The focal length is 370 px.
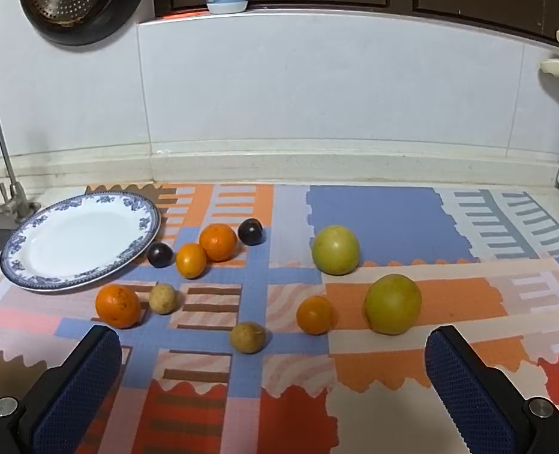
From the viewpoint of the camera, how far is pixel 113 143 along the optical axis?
1.764 feet

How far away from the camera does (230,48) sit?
0.462m

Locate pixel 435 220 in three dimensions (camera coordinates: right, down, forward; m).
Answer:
(0.203, -0.008, 0.454)

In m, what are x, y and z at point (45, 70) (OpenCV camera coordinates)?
(-0.373, -0.248, 0.464)

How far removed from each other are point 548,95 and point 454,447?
1.861 ft

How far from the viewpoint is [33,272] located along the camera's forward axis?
0.353 meters

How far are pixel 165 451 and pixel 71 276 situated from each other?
0.747ft

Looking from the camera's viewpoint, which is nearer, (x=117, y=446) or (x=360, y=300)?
(x=117, y=446)

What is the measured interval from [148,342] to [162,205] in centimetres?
24.4

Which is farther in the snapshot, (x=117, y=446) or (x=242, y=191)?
(x=242, y=191)

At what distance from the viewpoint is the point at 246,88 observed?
1.623ft

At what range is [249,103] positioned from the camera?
506 millimetres

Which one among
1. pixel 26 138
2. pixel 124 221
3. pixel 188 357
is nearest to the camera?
pixel 188 357

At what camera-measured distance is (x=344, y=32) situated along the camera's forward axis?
447 millimetres

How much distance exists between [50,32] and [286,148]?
405mm

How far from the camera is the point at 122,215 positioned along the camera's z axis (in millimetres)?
462

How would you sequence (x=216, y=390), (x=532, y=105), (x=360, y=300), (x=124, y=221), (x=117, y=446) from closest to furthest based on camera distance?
(x=117, y=446) → (x=216, y=390) → (x=360, y=300) → (x=124, y=221) → (x=532, y=105)

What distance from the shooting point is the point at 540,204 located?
484 millimetres

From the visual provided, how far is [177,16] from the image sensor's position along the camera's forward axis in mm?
454

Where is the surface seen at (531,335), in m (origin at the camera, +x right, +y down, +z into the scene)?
(0.237, 0.104, 0.279)

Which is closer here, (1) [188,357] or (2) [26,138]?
(1) [188,357]

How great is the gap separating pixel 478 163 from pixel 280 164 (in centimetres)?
32.2

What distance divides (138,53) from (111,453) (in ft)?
1.609
